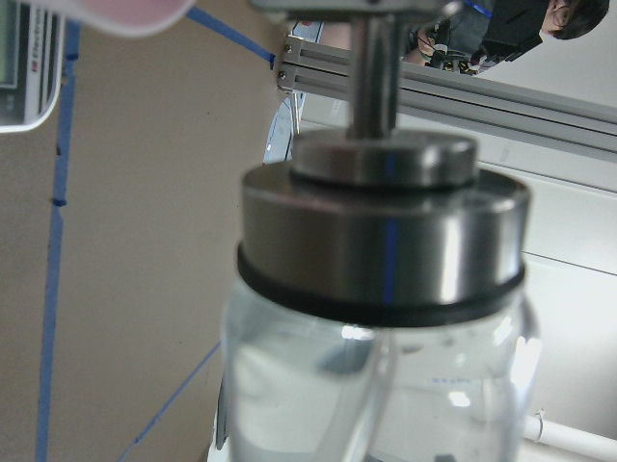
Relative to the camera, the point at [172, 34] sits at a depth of 0.315 m.
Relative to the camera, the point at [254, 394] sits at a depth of 0.266 m.
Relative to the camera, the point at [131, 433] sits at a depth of 0.428 m.
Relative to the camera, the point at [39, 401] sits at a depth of 0.274 m.
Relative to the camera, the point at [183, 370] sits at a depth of 0.531 m.
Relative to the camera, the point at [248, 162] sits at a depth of 0.569 m.
